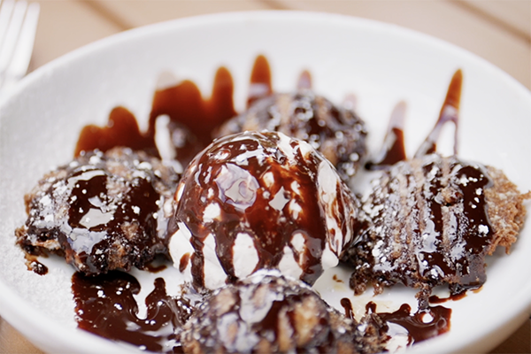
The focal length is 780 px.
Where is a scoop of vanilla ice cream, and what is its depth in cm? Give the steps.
Pixel: (260, 211)
Endpoints: (170, 224), (354, 197)
Size in the image = √((354 - 170)² + (224 - 197)²) = 186 px
Actual size ≈ 5.8 cm
Depth = focal length × actual size / size in the image = 780 × 5.8 / 186 = 24.3 cm
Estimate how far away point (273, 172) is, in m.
0.242
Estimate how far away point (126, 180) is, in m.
0.264
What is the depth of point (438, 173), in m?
0.259
